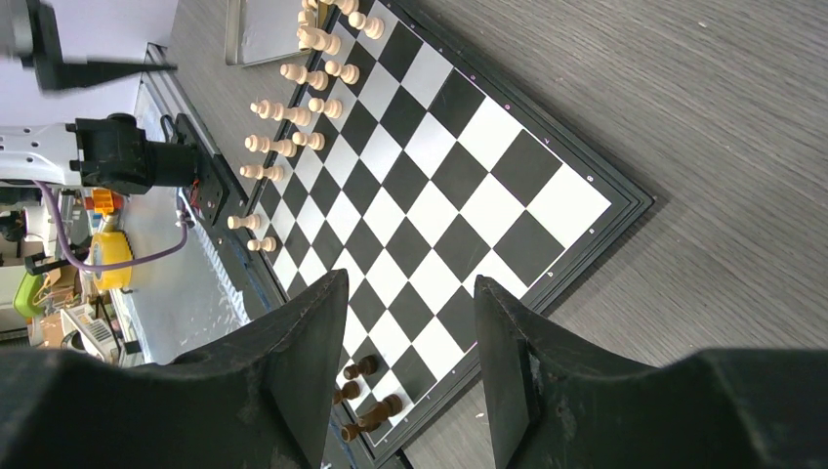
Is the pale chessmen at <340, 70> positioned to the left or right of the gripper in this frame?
left
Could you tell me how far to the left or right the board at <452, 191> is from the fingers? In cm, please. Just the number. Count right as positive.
3
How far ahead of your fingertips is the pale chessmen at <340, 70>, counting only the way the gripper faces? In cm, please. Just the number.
24
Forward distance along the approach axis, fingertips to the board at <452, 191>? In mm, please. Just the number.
132
